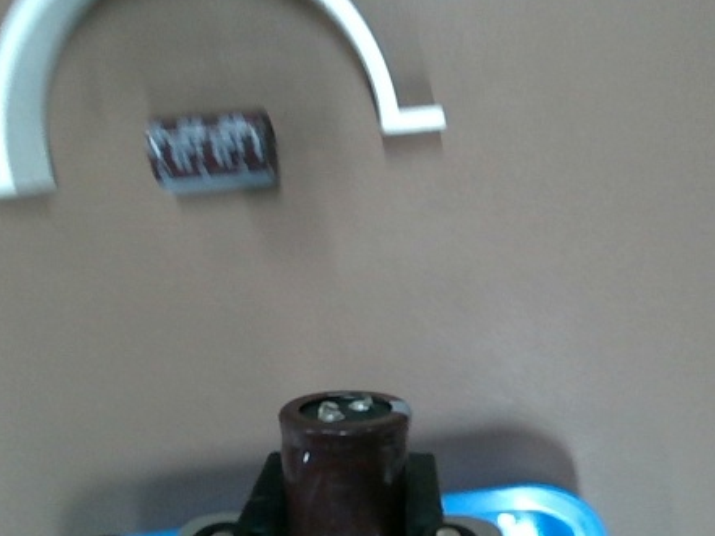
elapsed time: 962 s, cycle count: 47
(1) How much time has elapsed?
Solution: The elapsed time is 962 s.
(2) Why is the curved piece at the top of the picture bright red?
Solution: The curved piece at the top is actually white, not red.
(3) Tell me how far into the scene pixel x=639, y=395 sits, measured from the camera. A rough figure will do.
Solution: about 12 inches
(4) i need the depth for the spare capacitor at x=209, y=151
A rough figure will do.
Solution: about 10 inches
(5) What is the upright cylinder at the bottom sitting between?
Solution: The black gripper jaws
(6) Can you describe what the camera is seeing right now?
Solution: A gripper at the bottom edge is holding a dark brown cylinder with two metal terminals on its end. A similar dark cylinder with pale markings lies on a plain greyish-brown surface, near a white arch-shaped piece. Part of a shiny blue object shows at the bottom.
(7) What distance separates pixel x=474, y=54 from the camera? A rough figure will do.
Solution: about 10 inches
